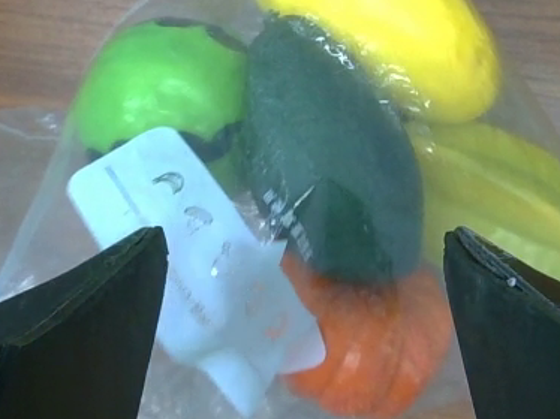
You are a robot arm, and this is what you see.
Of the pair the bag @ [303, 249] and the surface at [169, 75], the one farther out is the surface at [169, 75].
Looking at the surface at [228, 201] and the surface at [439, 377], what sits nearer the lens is the surface at [228, 201].
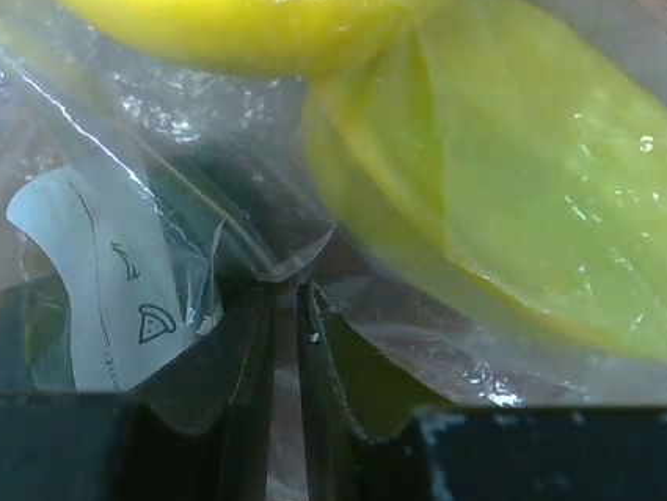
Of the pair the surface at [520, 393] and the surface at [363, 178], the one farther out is the surface at [520, 393].
